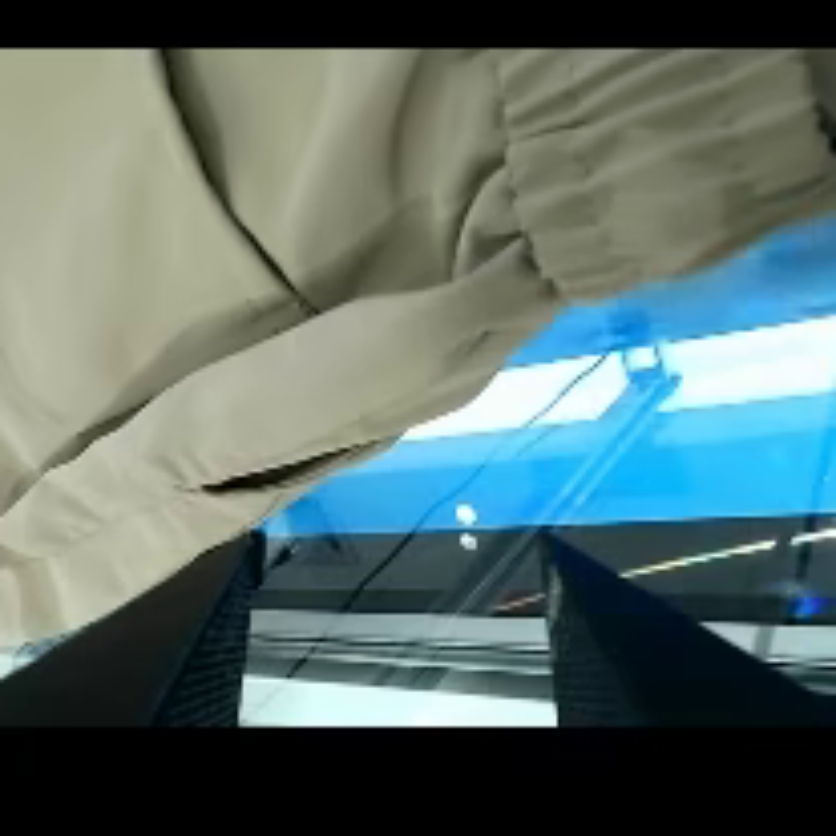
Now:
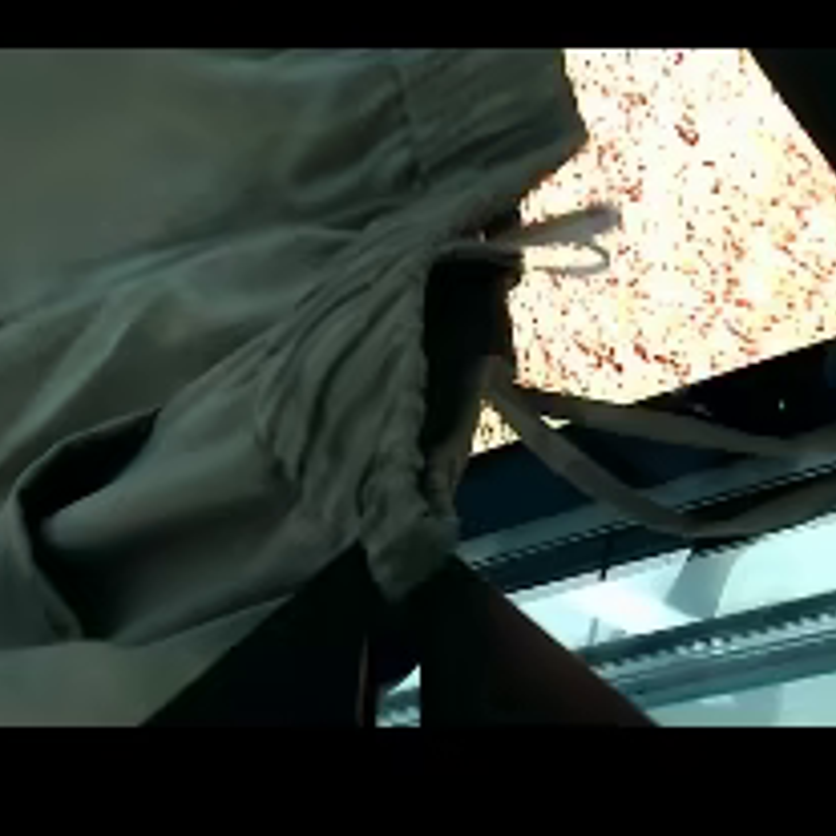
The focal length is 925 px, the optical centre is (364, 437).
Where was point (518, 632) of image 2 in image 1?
on the gripper
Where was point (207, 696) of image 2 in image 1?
on the gripper
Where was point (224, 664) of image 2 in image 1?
on the gripper
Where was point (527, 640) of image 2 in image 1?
on the gripper
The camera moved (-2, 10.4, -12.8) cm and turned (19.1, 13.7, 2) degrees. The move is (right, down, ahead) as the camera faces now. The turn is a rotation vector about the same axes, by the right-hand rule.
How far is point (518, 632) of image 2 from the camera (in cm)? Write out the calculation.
Match in image 1: it moves with the camera, so can't triangulate
Depth by eye ~ 12.3 cm
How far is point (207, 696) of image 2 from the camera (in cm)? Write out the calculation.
Match in image 1: it moves with the camera, so can't triangulate
Depth by eye ~ 10.1 cm
